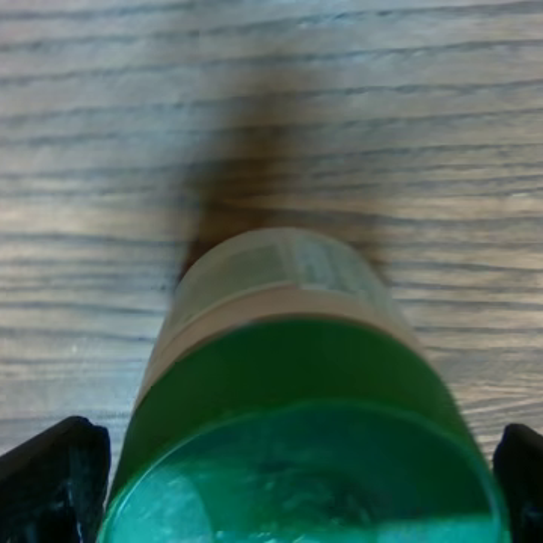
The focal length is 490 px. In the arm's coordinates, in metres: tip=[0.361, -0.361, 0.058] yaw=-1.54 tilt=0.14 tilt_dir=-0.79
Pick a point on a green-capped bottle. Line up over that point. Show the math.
Green-capped bottle: pixel (288, 376)
Going straight down, the gripper lands at: (291, 445)
Offset right in the picture: about -0.002 m
Offset up in the picture: about 0.023 m
Picture right, in the arm's axes = (cos(yaw), sin(yaw)) = (cos(-1.54), sin(-1.54)) = (0.031, -1.000)
Picture up, in the arm's axes = (-sin(yaw), cos(yaw)) = (1.000, 0.031)
Move = offset right * picture right + offset up * picture up = -0.002 * (0.031, -1.000) + 0.023 * (1.000, 0.031) = (0.023, 0.003) m
Goal = tip + move = (0.361, -0.361) + (0.023, 0.003) = (0.384, -0.358) m
Length of the move = sqrt(0.023^2 + 0.003^2) = 0.023 m
Lined up already (within 0.02 m)? 0.023 >= 0.02, so no
